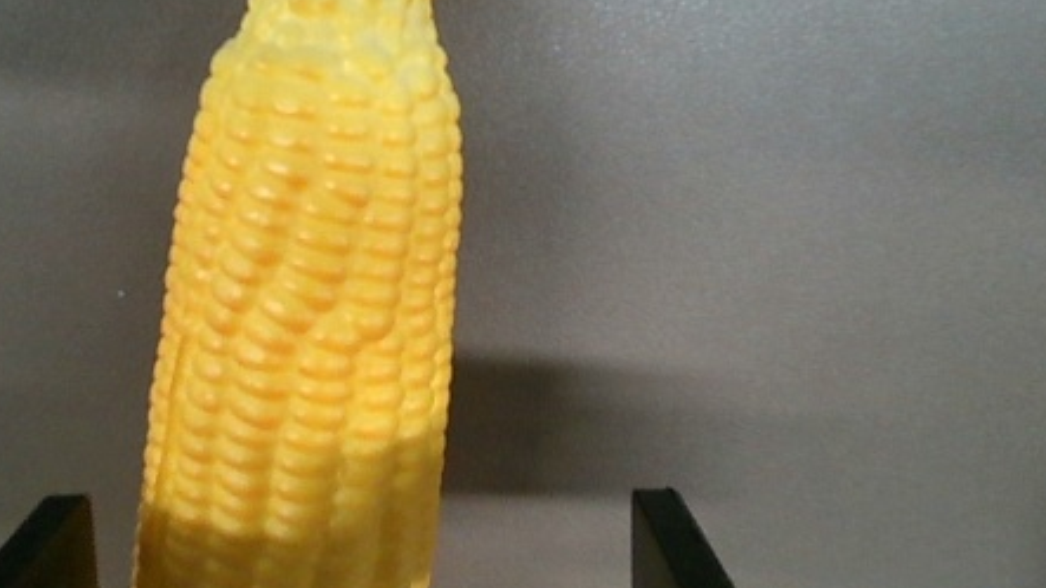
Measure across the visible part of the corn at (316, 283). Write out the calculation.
Real span ≈ 3.9 cm
Opposite edges: (168, 269), (452, 297)
Span in the image = √((452 − 168)² + (297 − 269)²) = 285 px
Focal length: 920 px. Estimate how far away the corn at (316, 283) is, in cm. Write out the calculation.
Distance from the camera = focal length × real span ÷ span in the image = 920 × 3.9 ÷ 285 = 12.6 cm
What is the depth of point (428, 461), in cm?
13.0
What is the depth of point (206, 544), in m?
0.123
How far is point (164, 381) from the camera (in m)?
0.127
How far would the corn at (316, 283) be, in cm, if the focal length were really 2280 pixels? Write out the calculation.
Distance from the camera = focal length × real span ÷ span in the image = 2280 × 3.9 ÷ 285 = 31.2 cm
